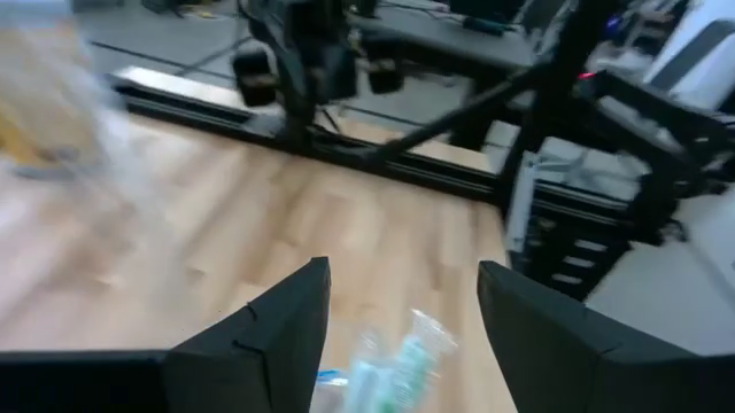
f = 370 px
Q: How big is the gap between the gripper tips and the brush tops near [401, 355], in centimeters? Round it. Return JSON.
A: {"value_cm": 29}
